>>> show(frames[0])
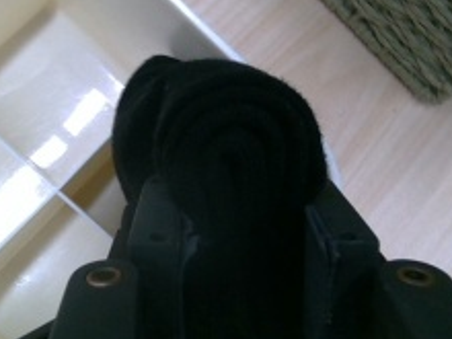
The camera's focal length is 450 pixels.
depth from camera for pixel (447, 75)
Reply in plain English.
In camera coordinates, pixel (447, 75) has a depth of 209 millimeters.
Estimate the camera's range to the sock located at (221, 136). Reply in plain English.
In camera coordinates, the sock located at (221, 136) has a depth of 87 millimeters.
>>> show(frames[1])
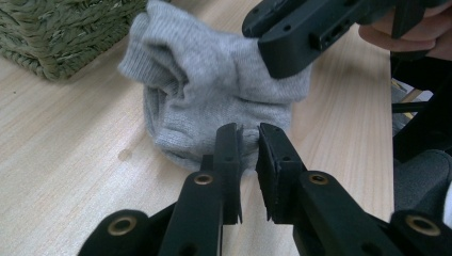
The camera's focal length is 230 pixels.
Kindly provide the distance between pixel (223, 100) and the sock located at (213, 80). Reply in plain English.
Measured in 3D, the distance from pixel (223, 100) to the sock located at (213, 80) is 9 millimeters.
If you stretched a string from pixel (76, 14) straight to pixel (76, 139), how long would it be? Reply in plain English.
The distance from pixel (76, 14) to pixel (76, 139) is 59 millimeters.
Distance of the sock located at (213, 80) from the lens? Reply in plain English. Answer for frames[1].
The sock located at (213, 80) lies at roughly 92 millimeters from the camera.
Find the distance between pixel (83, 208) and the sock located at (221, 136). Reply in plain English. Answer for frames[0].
The sock located at (221, 136) lies at a distance from pixel (83, 208) of about 112 millimeters.
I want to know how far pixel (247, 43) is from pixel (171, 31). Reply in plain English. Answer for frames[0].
The segment joining pixel (247, 43) and pixel (171, 31) has a length of 83 millimeters.
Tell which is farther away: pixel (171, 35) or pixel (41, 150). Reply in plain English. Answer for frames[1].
Of the pair pixel (171, 35) and pixel (41, 150), the one farther out is pixel (41, 150).
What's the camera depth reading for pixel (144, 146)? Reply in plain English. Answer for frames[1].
From where the picture was taken, pixel (144, 146) is about 116 millimeters away.
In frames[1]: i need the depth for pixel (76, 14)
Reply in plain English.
In camera coordinates, pixel (76, 14) has a depth of 108 millimeters.
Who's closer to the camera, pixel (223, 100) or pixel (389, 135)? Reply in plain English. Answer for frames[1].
Looking at pixel (223, 100) and pixel (389, 135), what sits nearer the lens is pixel (223, 100).
